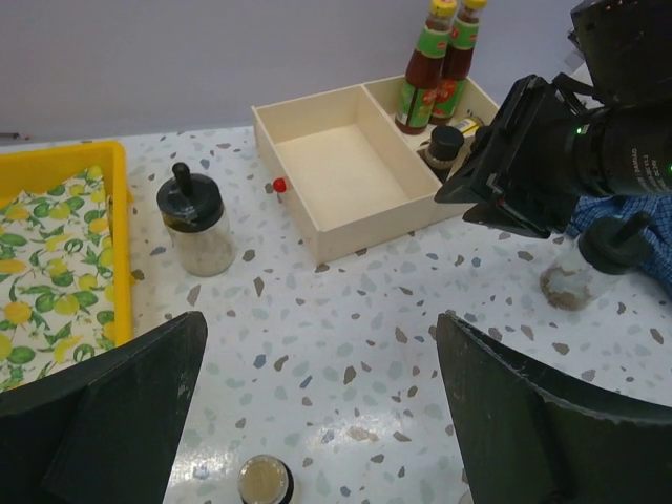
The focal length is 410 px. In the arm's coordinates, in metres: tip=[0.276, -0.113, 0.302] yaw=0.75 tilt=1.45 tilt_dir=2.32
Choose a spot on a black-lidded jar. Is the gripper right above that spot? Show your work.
Black-lidded jar: pixel (190, 202)
Where the gripper would land: (310, 457)
Gap right in the picture: about -0.128 m
Gap up in the picture: about 0.209 m
Picture right, in the arm's axes = (cos(yaw), sin(yaw)) = (cos(0.75), sin(0.75)) = (0.732, 0.682)
Picture up, in the arm's axes = (-sin(yaw), cos(yaw)) = (-0.682, 0.732)
Move = gap right * picture right + gap up * picture up = -0.128 * (0.732, 0.682) + 0.209 * (-0.682, 0.732) = (-0.236, 0.066) m
Target = tip + move = (0.276, -0.113) + (-0.236, 0.066) = (0.040, -0.047) m
Length of the move = sqrt((-0.236)^2 + 0.066^2) = 0.245 m
Lined up (within 0.02 m)? 0.245 >= 0.02, so no
